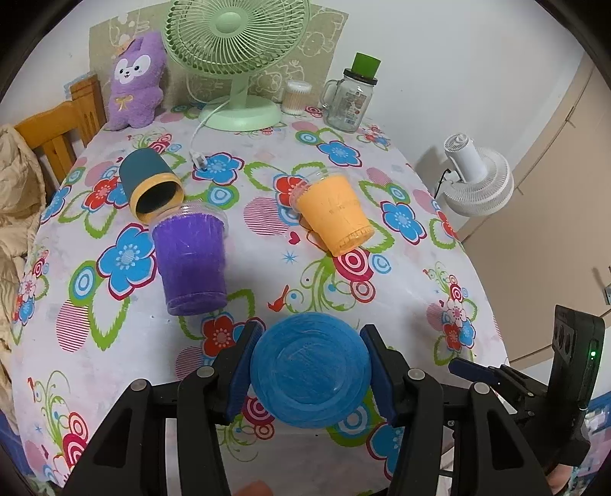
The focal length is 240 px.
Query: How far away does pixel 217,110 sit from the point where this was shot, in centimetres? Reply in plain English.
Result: Along the camera's viewing axis, pixel 217,110 is 36.0 centimetres out.
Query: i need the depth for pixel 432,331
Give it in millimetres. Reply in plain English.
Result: Pixel 432,331 lies at roughly 246 millimetres from the camera.
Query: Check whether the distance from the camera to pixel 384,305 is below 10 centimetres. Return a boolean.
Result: False
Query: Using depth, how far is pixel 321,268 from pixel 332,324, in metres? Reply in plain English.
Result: Measured in 3D, the distance from pixel 321,268 to pixel 332,324 is 0.155 metres.
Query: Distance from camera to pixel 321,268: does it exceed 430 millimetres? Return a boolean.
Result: False
